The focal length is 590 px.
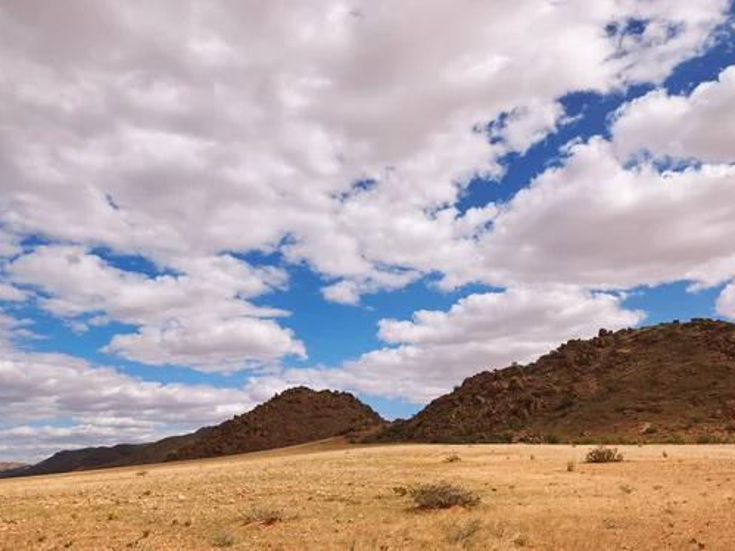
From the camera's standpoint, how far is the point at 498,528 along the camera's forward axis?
14267 mm

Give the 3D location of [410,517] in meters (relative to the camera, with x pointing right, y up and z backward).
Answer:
(1.18, -6.69, -16.22)

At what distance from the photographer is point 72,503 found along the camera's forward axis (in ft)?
72.3

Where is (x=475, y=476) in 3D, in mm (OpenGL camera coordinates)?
(4672, -8730, -25487)

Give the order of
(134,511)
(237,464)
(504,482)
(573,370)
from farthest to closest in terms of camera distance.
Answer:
(573,370), (237,464), (504,482), (134,511)

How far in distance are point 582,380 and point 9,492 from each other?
5317cm

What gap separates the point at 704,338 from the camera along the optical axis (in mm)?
64849

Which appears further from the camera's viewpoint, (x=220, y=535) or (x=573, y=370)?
(x=573, y=370)

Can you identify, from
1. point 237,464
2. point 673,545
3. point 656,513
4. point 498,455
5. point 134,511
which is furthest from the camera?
point 237,464

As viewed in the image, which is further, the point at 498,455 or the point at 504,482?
the point at 498,455

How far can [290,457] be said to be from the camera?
177 feet

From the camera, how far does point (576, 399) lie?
5819 centimetres

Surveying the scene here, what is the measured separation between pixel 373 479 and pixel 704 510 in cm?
1396

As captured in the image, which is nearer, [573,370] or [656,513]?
[656,513]

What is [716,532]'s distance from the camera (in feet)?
43.1

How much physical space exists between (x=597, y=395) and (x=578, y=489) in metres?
40.9

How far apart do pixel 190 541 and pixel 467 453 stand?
29.1 meters

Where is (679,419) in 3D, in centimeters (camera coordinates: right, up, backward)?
(2523, -1161, -4730)

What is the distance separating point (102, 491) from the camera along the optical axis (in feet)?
88.0

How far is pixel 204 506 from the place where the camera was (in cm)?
1972

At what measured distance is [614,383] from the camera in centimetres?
5933

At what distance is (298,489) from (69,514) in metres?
8.10

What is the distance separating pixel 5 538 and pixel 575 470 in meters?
21.5
